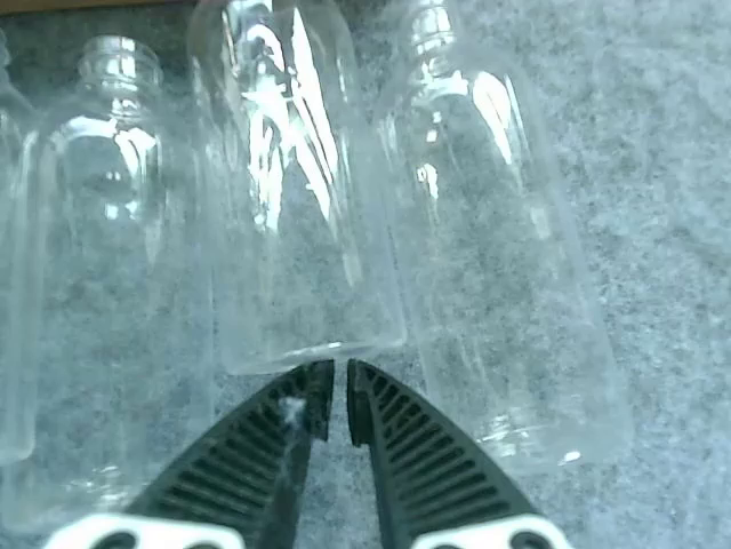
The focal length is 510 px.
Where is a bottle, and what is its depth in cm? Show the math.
Location: (305, 288)
Endpoints: (206, 189), (382, 169)
Apparent size = sqrt((382 - 206)**2 + (189 - 169)**2) = 177 px
True size ~ 5.1 cm
Distance from the camera = focal length * true size / apparent size = 510 * 5.1 / 177 = 14.7 cm
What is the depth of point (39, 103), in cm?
15.2
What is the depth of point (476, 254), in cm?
14.5
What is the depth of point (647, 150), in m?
0.150
